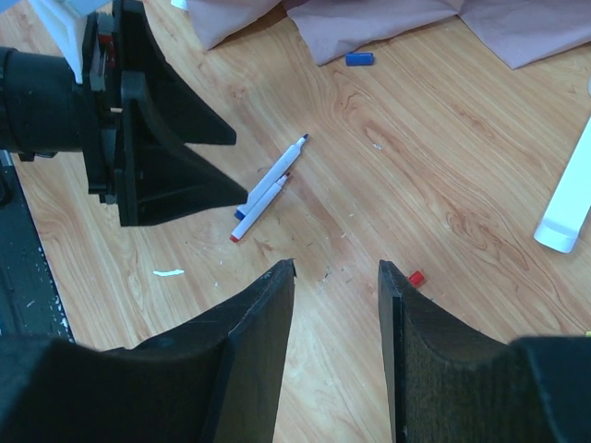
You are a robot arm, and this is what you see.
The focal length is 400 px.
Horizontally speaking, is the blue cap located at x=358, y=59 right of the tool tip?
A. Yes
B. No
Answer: A
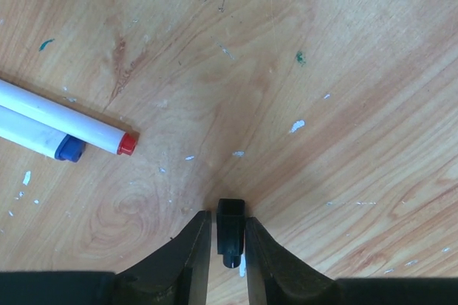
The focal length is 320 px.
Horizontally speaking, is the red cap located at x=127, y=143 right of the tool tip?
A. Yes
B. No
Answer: B
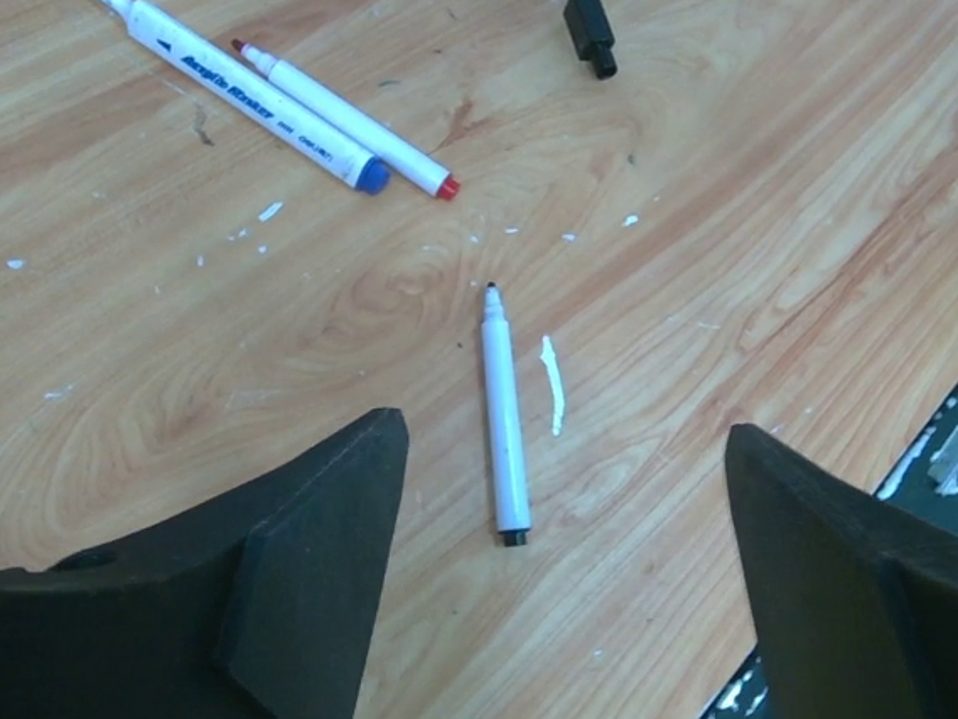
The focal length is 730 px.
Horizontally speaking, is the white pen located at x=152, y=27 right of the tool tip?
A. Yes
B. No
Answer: B
